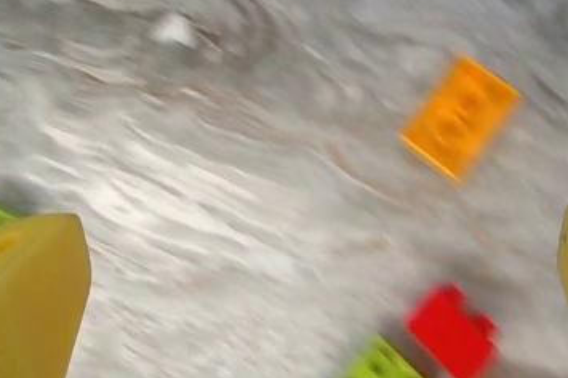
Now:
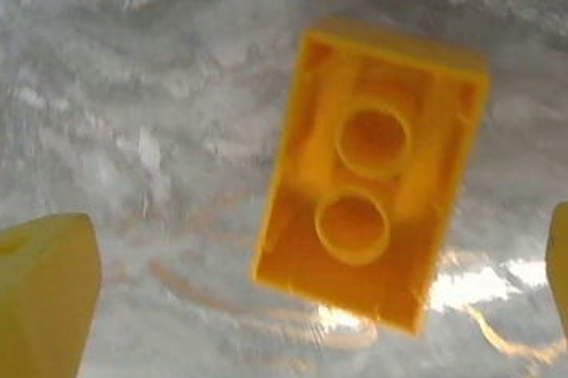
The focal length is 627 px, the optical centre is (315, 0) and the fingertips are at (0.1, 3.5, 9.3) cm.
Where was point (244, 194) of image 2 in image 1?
[388, 127]
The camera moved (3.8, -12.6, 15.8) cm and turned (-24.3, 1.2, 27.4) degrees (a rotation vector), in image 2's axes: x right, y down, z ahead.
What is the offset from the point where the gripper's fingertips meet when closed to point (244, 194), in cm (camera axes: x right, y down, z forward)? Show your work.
Same point in image 1: (388, 127)
Lens distortion: small
With the camera's turn undone = (388, 127) rotated by (24.3, -1.2, -27.4) degrees = (363, -179)
Parallax in y = -179 - 194 = -373 px
Pixels from centre = -179 - 0 = -179 px
Depth = (focal length * move down - pixels from centre * move ahead) / parallax = (627 * (-12.6) - (-179) * 15.8) / (-373) = (-7900.2 - (-2828.2)) / (-373) = -5072 / (-373) = 13.6 cm
Right of the camera = (x - centre x) * depth / focal length = (244 - 315) * 13.6 / 627 = -1.5 cm
Down from the camera = (y - centre y) * depth / focal length = (194 - 0) * 13.6 / 627 = 4.2 cm
Offset = (right, down, depth) - fingertips = (-1.5, 4.2, 13.6) - (0.1, 3.5, 9.3) = (-1.6, 0.7, 4.3) cm
Would closing now pinch that exact spot? no
